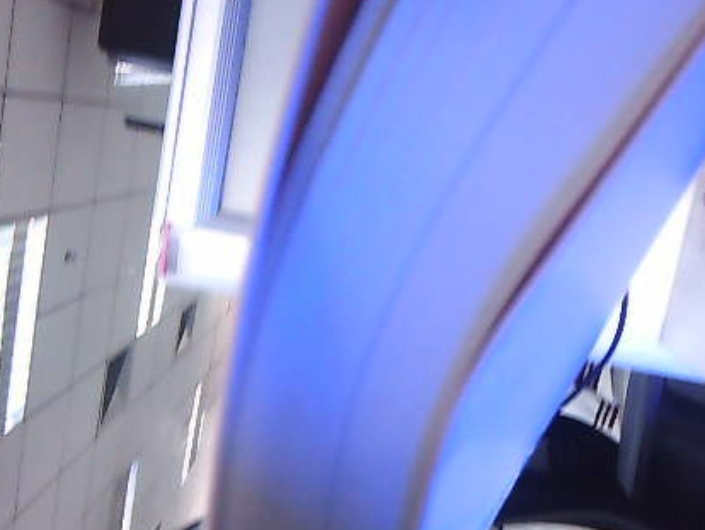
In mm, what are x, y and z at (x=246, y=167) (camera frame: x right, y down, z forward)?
(-87, -80, 652)

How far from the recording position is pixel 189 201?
0.639 metres

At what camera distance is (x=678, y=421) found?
3.292ft

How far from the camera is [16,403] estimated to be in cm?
393.9

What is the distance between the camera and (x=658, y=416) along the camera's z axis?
99.4cm

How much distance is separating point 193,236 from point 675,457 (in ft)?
2.536

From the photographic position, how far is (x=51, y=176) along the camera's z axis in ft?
12.643

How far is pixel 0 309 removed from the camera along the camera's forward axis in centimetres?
367.3

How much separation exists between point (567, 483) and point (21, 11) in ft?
10.268

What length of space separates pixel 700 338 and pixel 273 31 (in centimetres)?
41.1

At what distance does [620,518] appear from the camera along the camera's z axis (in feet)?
3.545

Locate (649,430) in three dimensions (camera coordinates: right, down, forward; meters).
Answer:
(0.385, 0.215, 0.976)

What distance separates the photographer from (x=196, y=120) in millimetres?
623

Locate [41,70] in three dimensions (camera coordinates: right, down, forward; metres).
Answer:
(-1.372, -0.862, 3.614)

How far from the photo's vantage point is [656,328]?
63.7 centimetres

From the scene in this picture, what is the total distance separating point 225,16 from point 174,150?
0.367 feet
